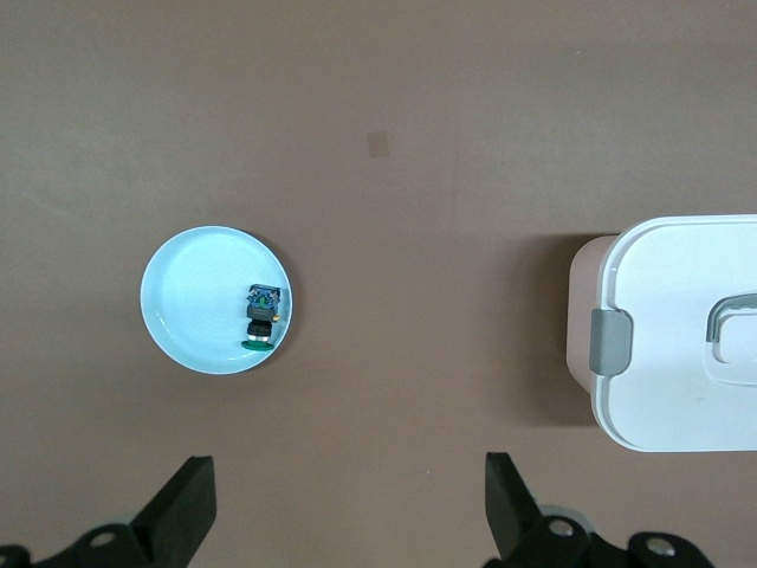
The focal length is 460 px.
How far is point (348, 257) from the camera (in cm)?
57.7
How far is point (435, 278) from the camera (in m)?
0.584
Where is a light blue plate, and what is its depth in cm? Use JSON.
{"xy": [198, 278], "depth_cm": 57.3}
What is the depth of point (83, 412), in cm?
59.5
